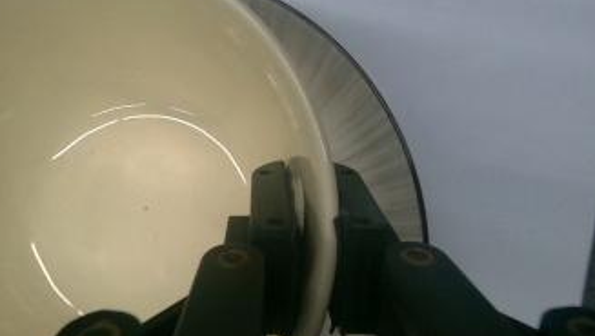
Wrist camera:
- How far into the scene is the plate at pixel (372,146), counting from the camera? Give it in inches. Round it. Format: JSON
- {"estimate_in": 5}
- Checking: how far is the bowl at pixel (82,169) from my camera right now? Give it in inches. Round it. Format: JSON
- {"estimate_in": 7}
